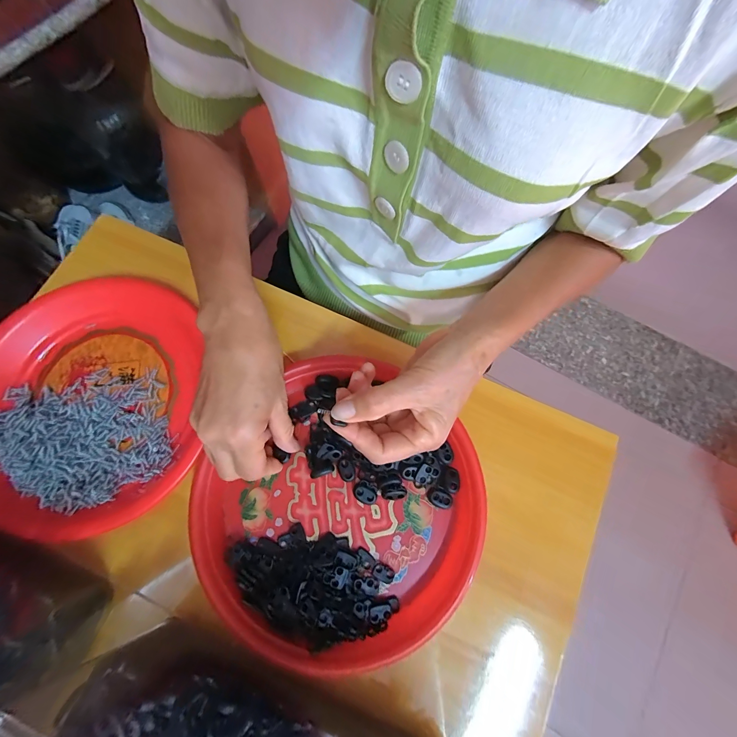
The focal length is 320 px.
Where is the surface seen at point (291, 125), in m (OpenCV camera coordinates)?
(-0.048, -0.152, 0.203)

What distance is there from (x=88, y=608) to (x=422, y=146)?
41.0cm

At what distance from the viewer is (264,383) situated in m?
0.231

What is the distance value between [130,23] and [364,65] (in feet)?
2.690

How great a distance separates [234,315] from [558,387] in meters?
0.901

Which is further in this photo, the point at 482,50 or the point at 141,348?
the point at 141,348

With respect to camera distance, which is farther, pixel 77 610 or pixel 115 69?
pixel 115 69

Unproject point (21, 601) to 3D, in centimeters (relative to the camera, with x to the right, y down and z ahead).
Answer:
(-24.7, 16.6, 23.0)

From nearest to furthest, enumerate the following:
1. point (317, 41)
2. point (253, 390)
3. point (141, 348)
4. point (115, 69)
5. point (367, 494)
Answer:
point (317, 41), point (253, 390), point (367, 494), point (141, 348), point (115, 69)

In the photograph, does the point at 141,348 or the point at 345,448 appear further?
the point at 141,348

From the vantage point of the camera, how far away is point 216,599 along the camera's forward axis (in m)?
0.247

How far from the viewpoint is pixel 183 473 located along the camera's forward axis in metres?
0.276

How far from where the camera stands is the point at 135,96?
0.693m

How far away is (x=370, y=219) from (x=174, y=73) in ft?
0.569

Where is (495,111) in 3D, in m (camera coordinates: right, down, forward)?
(0.059, -0.119, 0.149)

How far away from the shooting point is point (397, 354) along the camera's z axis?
0.329m

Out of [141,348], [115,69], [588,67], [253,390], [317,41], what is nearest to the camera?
[588,67]

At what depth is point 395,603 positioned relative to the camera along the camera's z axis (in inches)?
10.51

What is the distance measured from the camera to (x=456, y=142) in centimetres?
16.9

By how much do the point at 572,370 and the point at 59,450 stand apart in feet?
3.330

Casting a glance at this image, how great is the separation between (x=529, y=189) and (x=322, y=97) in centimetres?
12.7

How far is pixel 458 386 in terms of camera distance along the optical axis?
0.222m

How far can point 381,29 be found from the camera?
140mm
